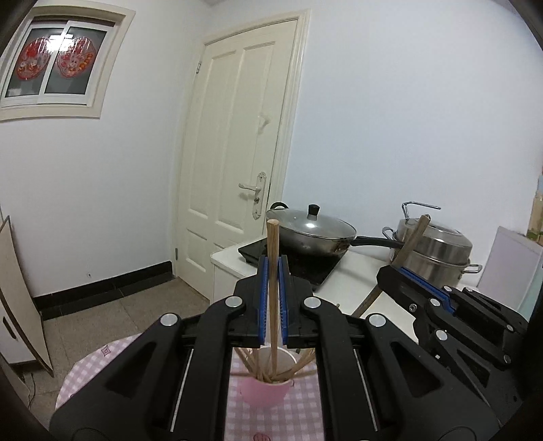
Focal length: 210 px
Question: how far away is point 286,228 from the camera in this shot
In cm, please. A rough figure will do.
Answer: 61 cm.

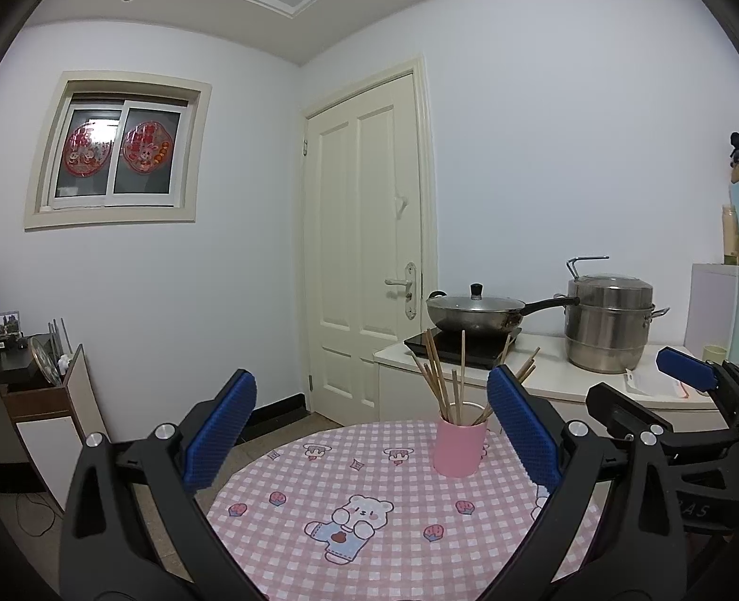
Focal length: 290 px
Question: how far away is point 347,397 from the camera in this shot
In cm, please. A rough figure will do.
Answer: 170 cm.

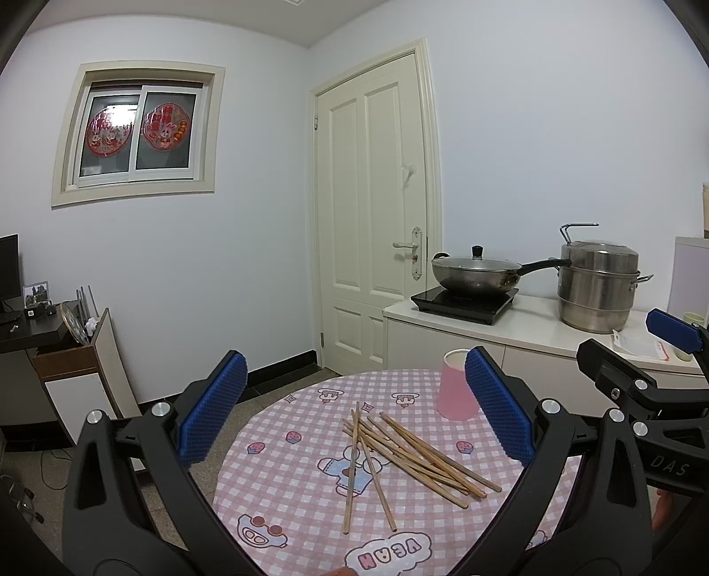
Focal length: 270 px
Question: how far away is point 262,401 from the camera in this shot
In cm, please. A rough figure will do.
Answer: 152 cm.

